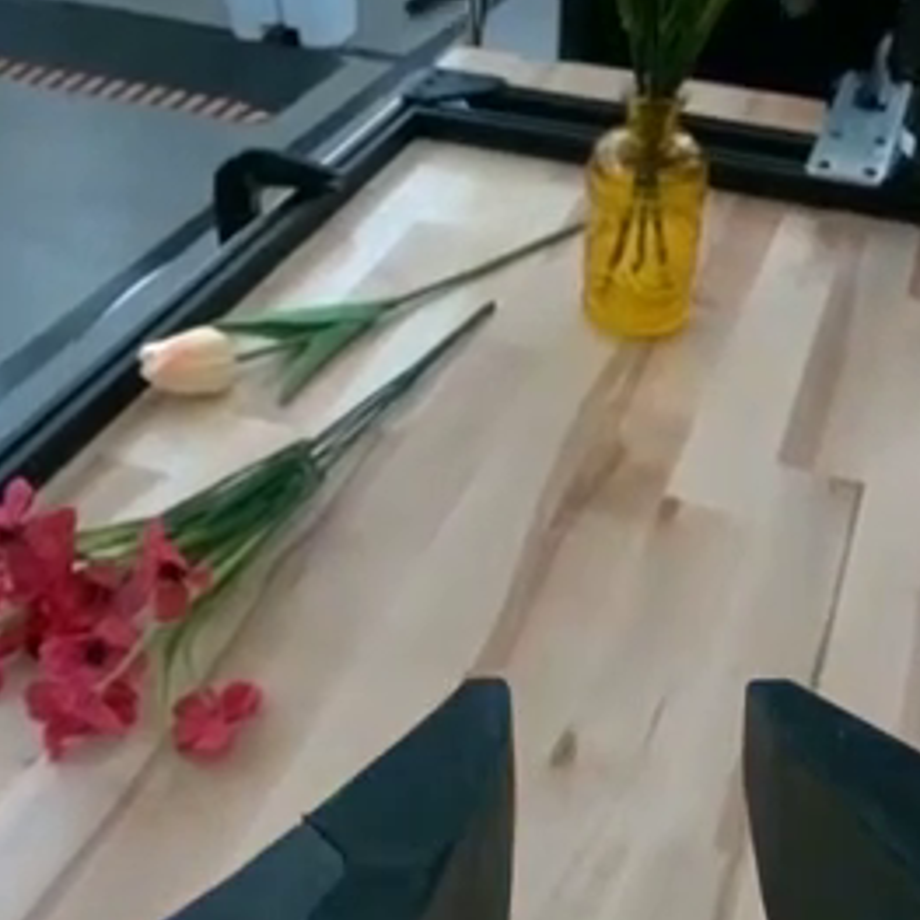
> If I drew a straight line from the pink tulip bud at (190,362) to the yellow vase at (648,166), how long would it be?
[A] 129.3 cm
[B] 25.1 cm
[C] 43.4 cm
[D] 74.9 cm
B
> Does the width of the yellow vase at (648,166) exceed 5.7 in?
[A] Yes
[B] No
B
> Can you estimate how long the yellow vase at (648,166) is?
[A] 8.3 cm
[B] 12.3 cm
B
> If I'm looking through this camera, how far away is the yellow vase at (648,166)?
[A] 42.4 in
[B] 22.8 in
B
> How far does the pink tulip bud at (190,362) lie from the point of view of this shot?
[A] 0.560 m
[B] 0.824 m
A
